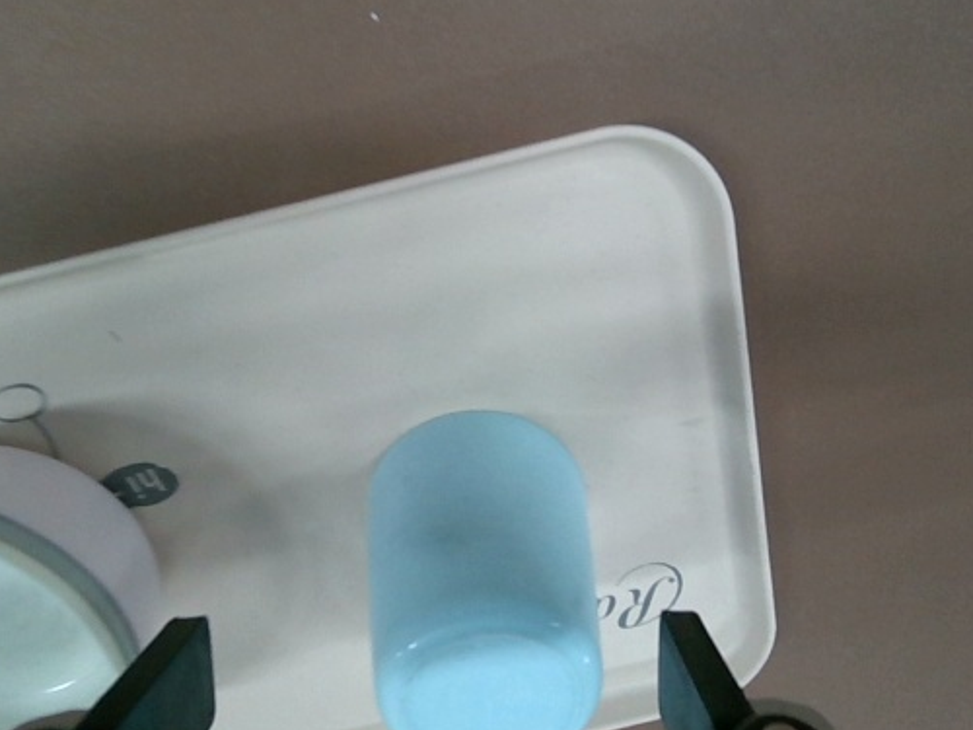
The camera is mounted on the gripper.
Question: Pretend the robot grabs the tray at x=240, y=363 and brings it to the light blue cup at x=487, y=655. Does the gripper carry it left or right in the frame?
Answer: Right.

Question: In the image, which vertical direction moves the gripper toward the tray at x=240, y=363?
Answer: Up.

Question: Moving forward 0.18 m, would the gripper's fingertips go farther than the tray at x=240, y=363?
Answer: Yes.

